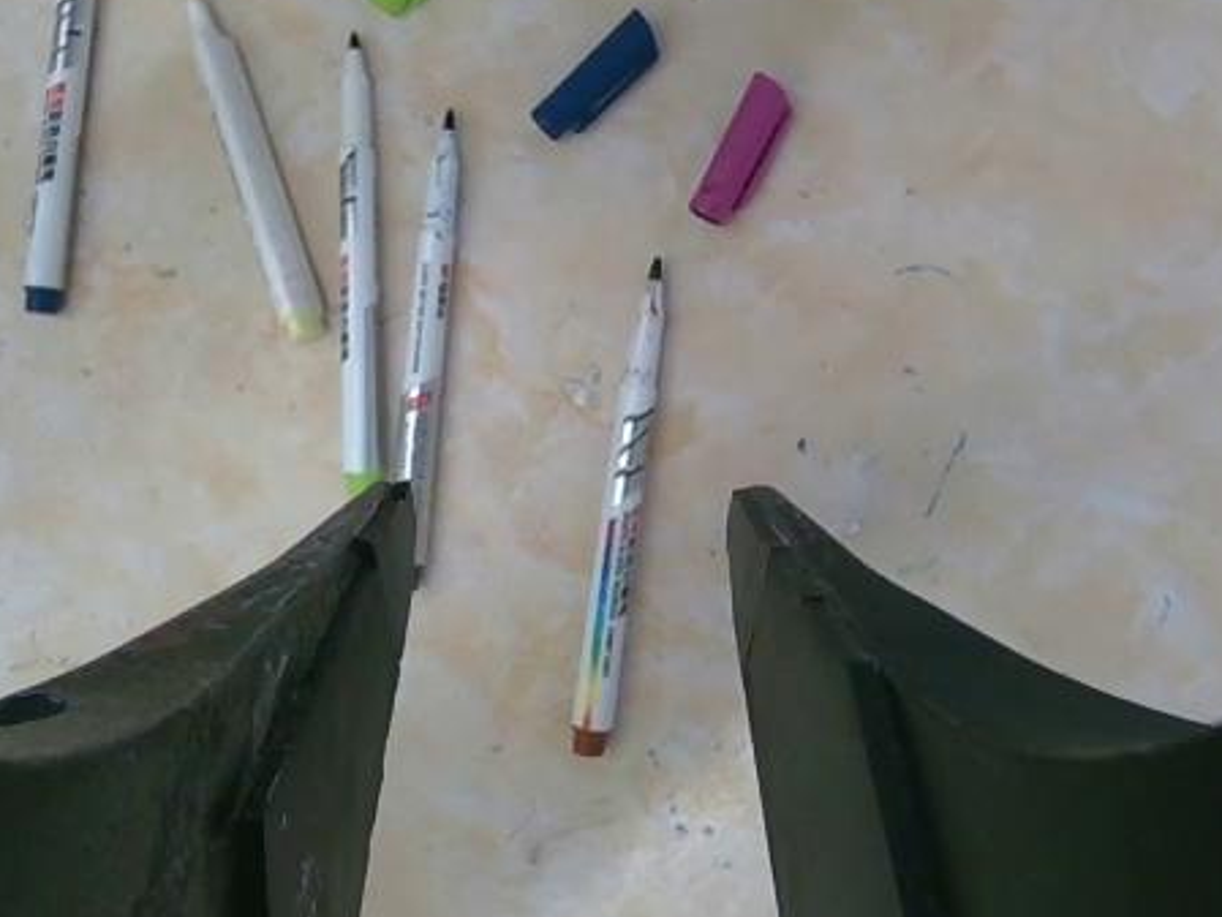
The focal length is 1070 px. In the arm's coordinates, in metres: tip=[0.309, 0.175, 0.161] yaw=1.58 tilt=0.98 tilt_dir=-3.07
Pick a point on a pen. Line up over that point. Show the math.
Pen: pixel (621, 512)
Spot straight below the gripper: (624, 491)
Offset right in the image ≈ -0.001 m
Offset up in the image ≈ -0.005 m
Image right, in the arm's axes = (cos(yaw), sin(yaw)) = (cos(1.58), sin(1.58)) = (-0.009, 1.000)
Image up, in the arm's axes = (-sin(yaw), cos(yaw)) = (-1.000, -0.009)
Move = offset right × image right + offset up × image up = -0.001 × (-0.009, 1.000) + (-0.005) × (-1.000, -0.009) = (0.005, -0.001) m
Goal = tip + move = (0.309, 0.175) + (0.005, -0.001) = (0.314, 0.174) m
Length of the move = √(0.005² + (-0.001)²) = 0.005 m
Lined up to begin with (within 0.02 m)? 0.005 < 0.02, so yes
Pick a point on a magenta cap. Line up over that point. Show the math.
Magenta cap: pixel (760, 118)
Spot straight below the gripper: (624, 491)
Offset right in the image ≈ 0.037 m
Offset up in the image ≈ 0.102 m
Image right, in the arm's axes = (cos(yaw), sin(yaw)) = (cos(1.58), sin(1.58)) = (-0.009, 1.000)
Image up, in the arm's axes = (-sin(yaw), cos(yaw)) = (-1.000, -0.009)
Move = offset right × image right + offset up × image up = 0.037 × (-0.009, 1.000) + 0.102 × (-1.000, -0.009) = (-0.102, 0.036) m
Goal = tip + move = (0.309, 0.175) + (-0.102, 0.036) = (0.207, 0.211) m
Length of the move = √((-0.102)² + 0.036²) = 0.108 m
Lined up to begin with (within 0.02 m)? 0.108 ≥ 0.02, so no
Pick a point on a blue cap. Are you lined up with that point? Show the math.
Blue cap: pixel (630, 53)
Spot straight below the gripper: (624, 491)
Offset right in the image ≈ 0.001 m
Offset up in the image ≈ 0.121 m
Image right, in the arm's axes = (cos(yaw), sin(yaw)) = (cos(1.58), sin(1.58)) = (-0.009, 1.000)
Image up, in the arm's axes = (-sin(yaw), cos(yaw)) = (-1.000, -0.009)
Move = offset right × image right + offset up × image up = 0.001 × (-0.009, 1.000) + 0.121 × (-1.000, -0.009) = (-0.121, 0.000) m
Goal = tip + move = (0.309, 0.175) + (-0.121, 0.000) = (0.188, 0.175) m
Length of the move = √((-0.121)² + 0.000²) = 0.121 m
Lined up (within 0.02 m)? 0.121 ≥ 0.02, so no
